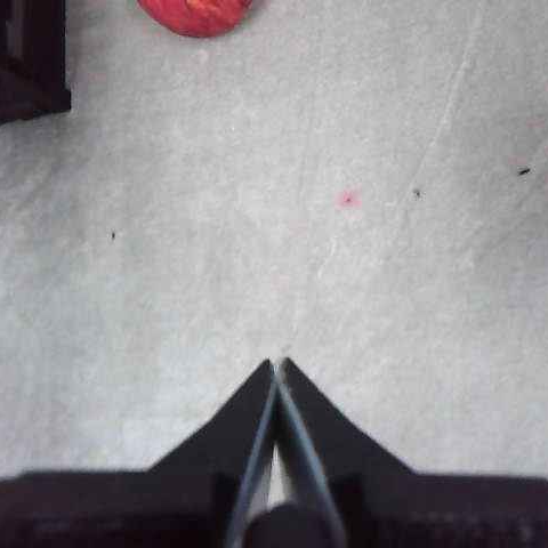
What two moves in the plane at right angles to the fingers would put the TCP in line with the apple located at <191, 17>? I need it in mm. left by 50 and up by 101
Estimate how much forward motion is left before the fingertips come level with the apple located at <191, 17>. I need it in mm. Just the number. 213
